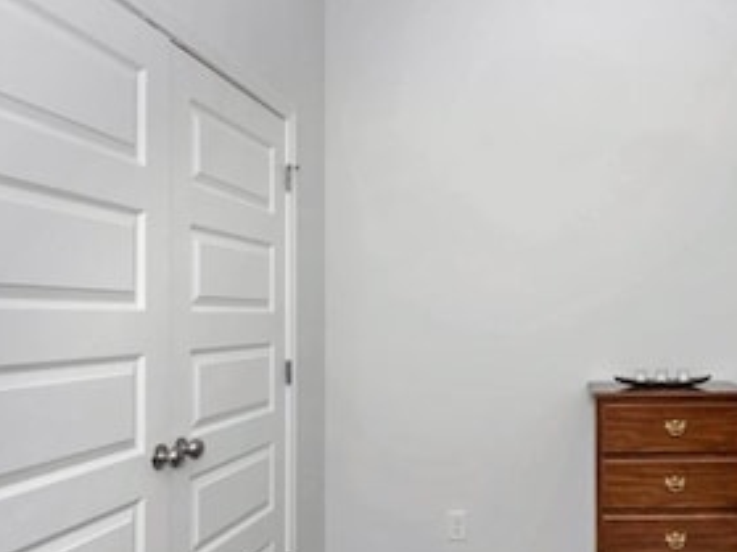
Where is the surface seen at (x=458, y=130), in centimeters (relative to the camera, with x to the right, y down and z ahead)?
(40, -62, 351)

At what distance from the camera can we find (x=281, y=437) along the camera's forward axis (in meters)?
3.07

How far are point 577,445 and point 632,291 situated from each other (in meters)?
0.70

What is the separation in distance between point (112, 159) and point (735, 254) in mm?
2437

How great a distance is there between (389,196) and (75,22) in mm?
1821

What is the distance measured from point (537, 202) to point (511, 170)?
178 mm

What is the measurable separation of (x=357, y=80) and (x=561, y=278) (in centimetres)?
122

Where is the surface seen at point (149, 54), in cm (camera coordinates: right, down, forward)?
(-51, -54, 217)

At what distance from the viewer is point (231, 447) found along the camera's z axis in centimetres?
264

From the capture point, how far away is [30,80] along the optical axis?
1745mm

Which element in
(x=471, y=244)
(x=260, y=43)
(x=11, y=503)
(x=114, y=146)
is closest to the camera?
(x=11, y=503)

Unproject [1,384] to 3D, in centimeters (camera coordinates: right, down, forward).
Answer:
(-64, 20, 166)

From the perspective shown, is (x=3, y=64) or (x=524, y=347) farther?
(x=524, y=347)

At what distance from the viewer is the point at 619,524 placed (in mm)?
2807

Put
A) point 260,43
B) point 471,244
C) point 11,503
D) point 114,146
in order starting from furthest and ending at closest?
point 471,244, point 260,43, point 114,146, point 11,503

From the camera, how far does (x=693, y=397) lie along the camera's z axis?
9.06ft

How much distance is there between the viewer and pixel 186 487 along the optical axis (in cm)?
234

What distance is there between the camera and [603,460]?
2839 millimetres

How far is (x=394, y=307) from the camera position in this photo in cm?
353

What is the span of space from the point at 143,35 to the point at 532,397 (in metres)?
2.05

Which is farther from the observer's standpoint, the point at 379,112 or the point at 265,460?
the point at 379,112

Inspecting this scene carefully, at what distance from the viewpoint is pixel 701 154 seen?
10.7 ft
